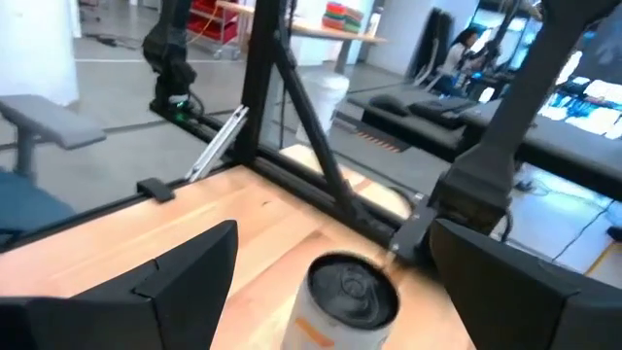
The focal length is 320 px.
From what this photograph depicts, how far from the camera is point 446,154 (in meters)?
0.817

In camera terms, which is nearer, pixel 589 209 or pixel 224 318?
pixel 224 318

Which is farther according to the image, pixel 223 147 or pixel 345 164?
pixel 345 164

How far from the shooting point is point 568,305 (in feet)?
0.187

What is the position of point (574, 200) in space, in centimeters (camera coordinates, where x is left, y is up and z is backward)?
(-269.9, -23.6, -314.9)

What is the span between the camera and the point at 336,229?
478mm

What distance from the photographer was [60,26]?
2.149m

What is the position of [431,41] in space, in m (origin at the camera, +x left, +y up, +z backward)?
(-1.695, 1.873, -4.292)

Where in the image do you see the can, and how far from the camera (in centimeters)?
(350,292), 17.4 centimeters

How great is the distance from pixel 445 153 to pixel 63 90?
269.2 centimetres

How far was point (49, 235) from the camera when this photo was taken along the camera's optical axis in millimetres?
343

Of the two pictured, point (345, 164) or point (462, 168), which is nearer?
point (462, 168)

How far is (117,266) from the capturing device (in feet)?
1.084

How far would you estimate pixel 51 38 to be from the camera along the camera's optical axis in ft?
6.911

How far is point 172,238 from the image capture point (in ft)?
1.261

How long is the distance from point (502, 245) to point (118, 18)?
5832mm

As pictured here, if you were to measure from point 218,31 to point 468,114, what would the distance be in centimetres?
481.0

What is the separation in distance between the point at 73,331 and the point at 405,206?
1.907 ft
